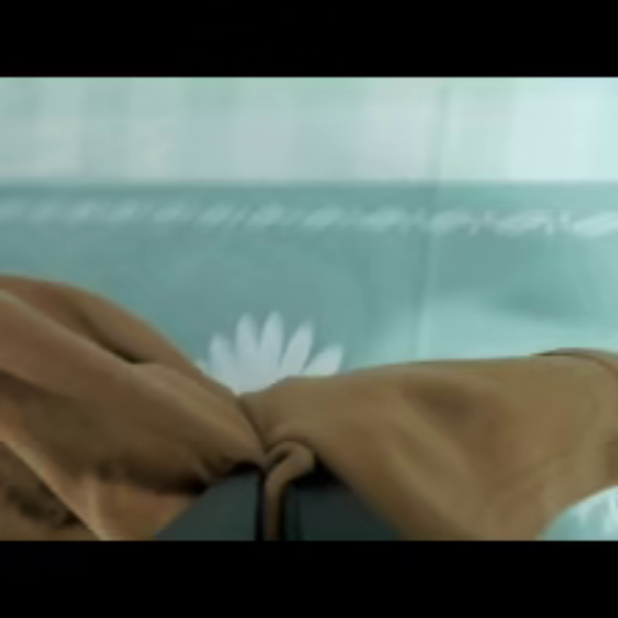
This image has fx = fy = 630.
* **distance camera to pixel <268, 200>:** 380 mm
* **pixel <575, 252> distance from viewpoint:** 308 mm
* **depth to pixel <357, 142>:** 356 mm
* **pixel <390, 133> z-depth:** 348 mm
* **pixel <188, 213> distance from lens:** 405 mm
